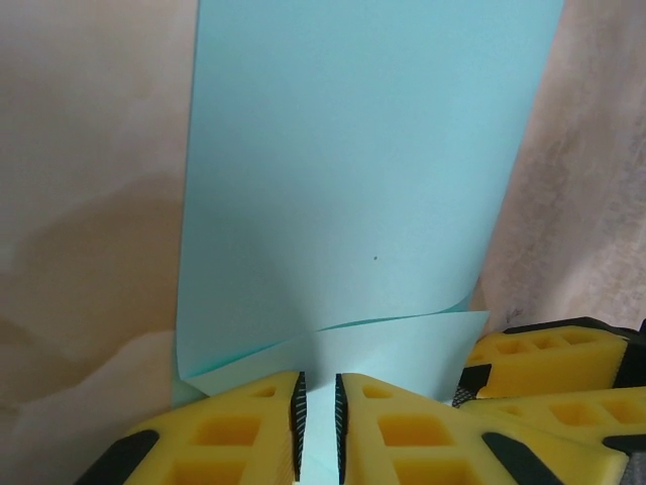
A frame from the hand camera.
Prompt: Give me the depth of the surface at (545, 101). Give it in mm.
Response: 130 millimeters

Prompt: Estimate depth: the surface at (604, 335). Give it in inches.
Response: 5.5 inches

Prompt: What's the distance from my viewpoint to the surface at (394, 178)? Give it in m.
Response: 0.092 meters

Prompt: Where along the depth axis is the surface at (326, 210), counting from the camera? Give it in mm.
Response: 82 millimeters

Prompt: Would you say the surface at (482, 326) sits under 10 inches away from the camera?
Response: yes

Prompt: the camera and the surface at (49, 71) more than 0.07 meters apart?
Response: no

